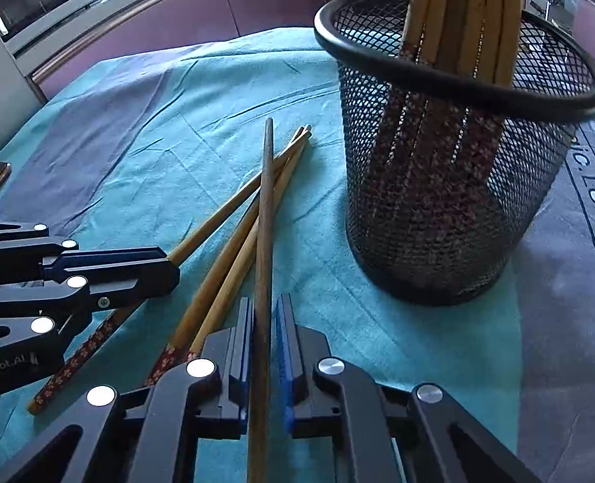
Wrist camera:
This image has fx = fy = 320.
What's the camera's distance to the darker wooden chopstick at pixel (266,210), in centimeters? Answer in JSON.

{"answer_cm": 14.5}

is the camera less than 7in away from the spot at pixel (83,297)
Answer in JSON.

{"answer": true}

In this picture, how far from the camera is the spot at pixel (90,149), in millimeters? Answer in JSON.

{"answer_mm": 226}

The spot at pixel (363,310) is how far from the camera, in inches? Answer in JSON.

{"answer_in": 4.9}

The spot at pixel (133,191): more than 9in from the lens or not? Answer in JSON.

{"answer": false}

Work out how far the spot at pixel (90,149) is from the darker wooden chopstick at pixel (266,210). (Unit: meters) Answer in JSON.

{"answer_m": 0.193}

